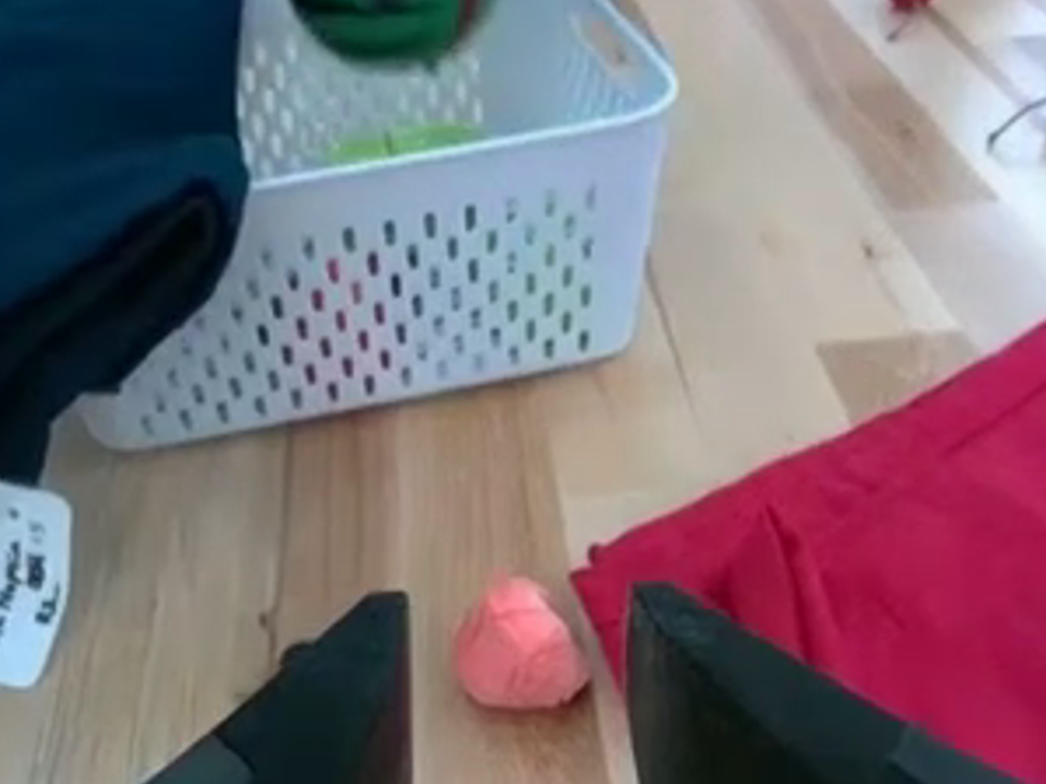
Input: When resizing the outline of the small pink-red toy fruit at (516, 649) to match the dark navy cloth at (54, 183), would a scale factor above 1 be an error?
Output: No
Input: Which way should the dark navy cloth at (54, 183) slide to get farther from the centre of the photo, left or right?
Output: Left
